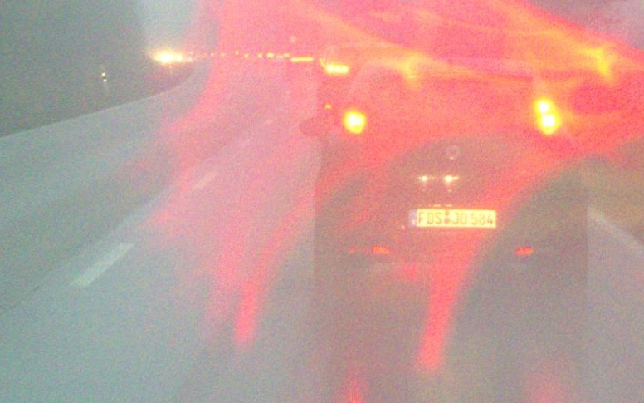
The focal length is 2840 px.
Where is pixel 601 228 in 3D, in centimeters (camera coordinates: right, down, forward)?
(159, 15, 1612)

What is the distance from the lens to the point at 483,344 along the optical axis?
16.2 metres

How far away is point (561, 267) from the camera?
1619 centimetres

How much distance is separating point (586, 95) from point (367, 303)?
171 centimetres

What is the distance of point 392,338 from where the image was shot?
1616 cm

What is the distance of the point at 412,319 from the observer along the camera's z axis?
16.2 meters

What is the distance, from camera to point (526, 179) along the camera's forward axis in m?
16.1

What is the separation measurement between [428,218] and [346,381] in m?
1.02

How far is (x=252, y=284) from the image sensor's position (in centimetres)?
1633

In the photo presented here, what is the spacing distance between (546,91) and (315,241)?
5.18ft

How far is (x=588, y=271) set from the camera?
16120mm

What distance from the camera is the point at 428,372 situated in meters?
16.2

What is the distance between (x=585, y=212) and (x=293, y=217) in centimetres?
167

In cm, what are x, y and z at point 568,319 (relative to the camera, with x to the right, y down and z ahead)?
(140, 66, 1612)

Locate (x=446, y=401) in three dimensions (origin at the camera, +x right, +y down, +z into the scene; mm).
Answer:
(709, 1128, 16187)

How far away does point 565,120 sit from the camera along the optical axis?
1630 cm

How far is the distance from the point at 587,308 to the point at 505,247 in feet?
1.91

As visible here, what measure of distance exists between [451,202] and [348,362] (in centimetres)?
107
